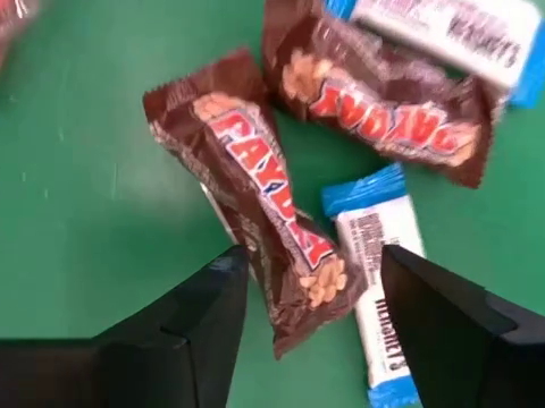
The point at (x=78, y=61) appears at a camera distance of 13.1 cm.
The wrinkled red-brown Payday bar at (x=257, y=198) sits 11.1 cm from the camera.
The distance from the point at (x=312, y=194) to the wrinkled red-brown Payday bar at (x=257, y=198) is 3.8 cm.
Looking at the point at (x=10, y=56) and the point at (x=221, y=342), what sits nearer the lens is the point at (x=221, y=342).
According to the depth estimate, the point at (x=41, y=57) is 13.0 cm from the camera.
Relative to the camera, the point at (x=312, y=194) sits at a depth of 14.3 cm.
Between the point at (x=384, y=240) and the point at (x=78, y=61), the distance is 12.7 cm.
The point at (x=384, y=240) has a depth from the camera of 13.8 cm.
